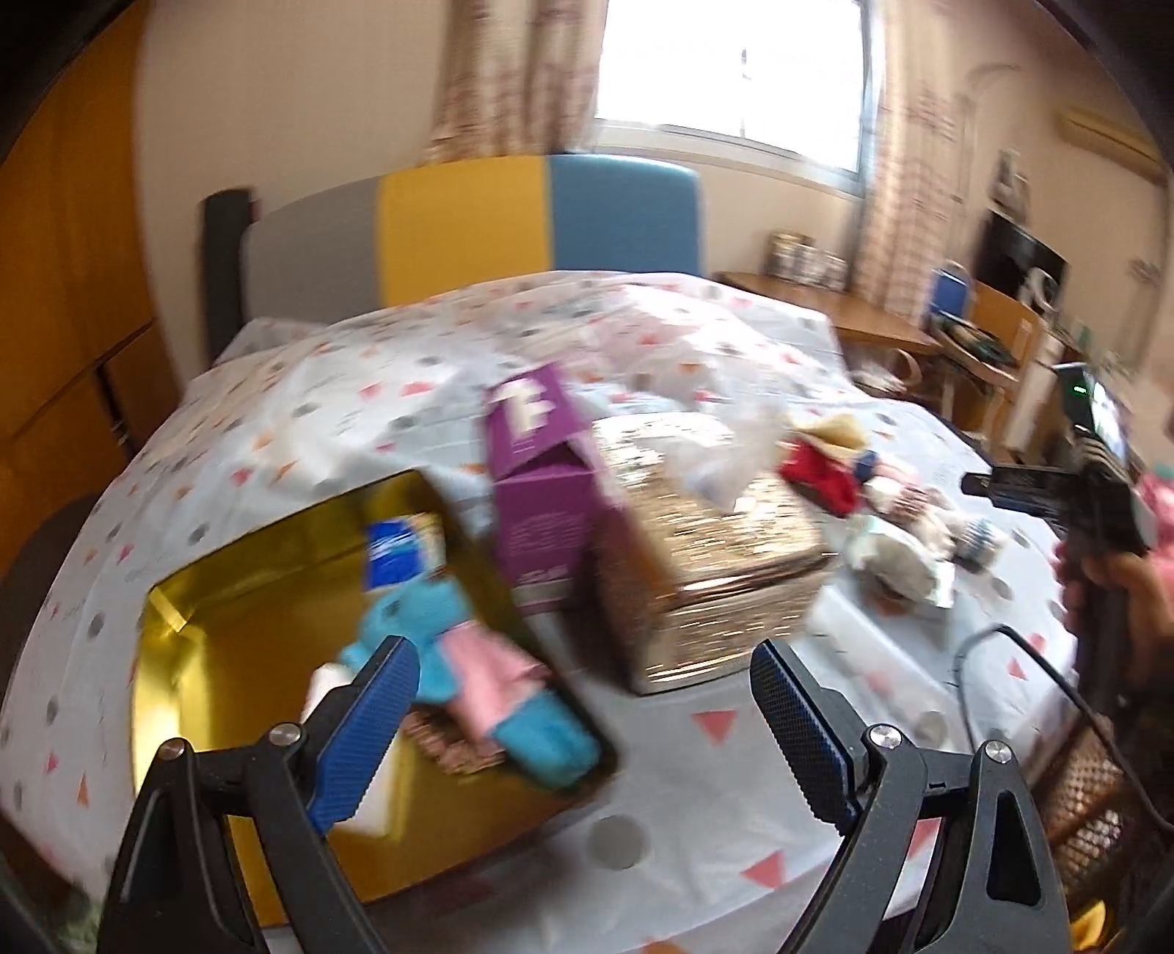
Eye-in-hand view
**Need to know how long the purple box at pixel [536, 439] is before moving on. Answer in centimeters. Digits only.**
15.8

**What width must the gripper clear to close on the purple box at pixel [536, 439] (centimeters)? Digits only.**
5.4

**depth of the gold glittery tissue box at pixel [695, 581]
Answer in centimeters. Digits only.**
20.8

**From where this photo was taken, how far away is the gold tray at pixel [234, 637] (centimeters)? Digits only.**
26.8

